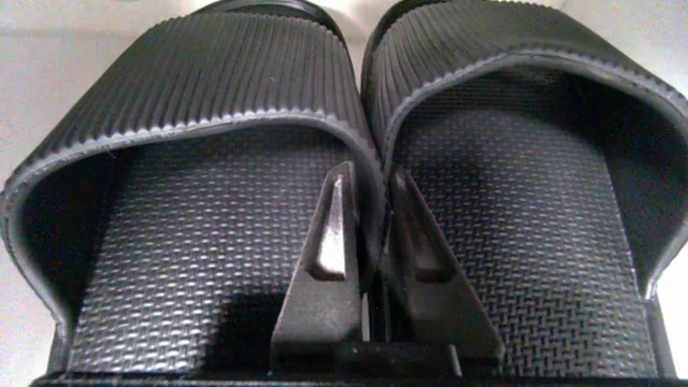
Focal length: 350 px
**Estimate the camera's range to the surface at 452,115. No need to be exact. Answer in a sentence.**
The surface at 452,115 is at a depth of 6 in.

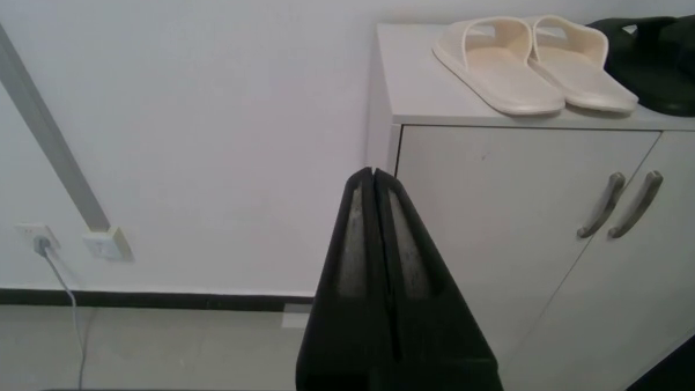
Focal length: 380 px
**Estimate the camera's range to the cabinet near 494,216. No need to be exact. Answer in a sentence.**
The cabinet near 494,216 is at a depth of 14 in.

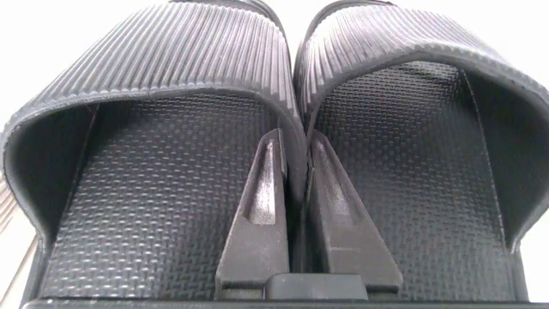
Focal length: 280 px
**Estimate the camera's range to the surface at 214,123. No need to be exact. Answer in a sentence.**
The surface at 214,123 is at a depth of 6 in.

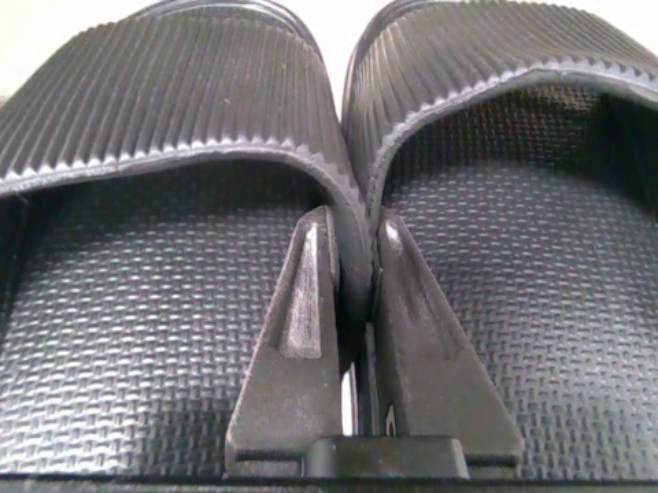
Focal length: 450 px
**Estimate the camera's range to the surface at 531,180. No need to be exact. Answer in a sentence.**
The surface at 531,180 is at a depth of 6 in.

